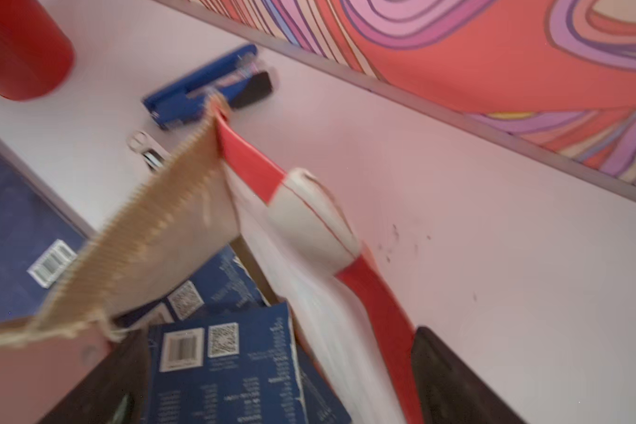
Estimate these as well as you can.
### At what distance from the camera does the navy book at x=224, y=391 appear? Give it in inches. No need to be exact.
The range from the camera to the navy book at x=224, y=391 is 10 inches.

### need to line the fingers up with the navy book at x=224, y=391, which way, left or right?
To reach the navy book at x=224, y=391, the hand has to go left.

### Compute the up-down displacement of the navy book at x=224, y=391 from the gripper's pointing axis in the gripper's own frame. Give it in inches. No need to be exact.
In the eye-in-hand camera, the up/down gap between the gripper's aim and the navy book at x=224, y=391 is 7 inches down.

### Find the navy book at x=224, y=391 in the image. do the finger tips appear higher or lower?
In the image, the finger tips appear higher than the navy book at x=224, y=391.

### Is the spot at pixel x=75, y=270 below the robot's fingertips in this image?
No.

